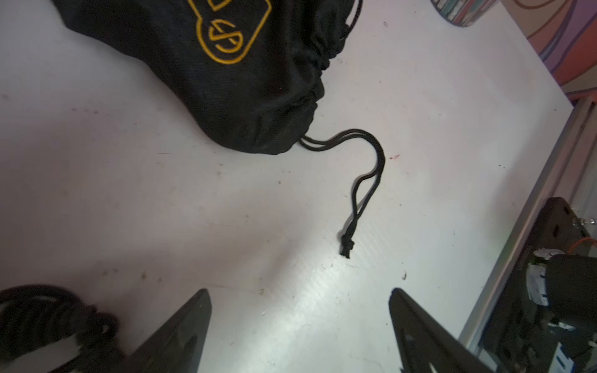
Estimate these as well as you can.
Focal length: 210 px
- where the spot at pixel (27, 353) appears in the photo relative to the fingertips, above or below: below
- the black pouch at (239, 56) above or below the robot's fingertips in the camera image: above
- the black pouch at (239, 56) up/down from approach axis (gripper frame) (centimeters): 9.5 up
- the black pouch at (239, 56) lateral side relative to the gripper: left
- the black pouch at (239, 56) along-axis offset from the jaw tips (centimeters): 7.3
